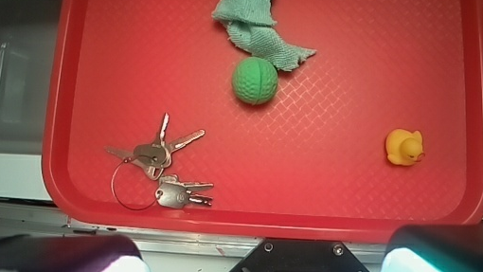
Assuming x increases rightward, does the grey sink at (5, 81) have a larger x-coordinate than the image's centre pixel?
no
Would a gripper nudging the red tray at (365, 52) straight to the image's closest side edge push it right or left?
right
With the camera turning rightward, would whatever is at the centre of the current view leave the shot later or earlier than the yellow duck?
earlier
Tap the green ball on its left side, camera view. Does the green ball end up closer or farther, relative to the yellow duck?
closer
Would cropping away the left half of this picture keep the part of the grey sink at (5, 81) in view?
no
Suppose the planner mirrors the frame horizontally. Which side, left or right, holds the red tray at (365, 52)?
left
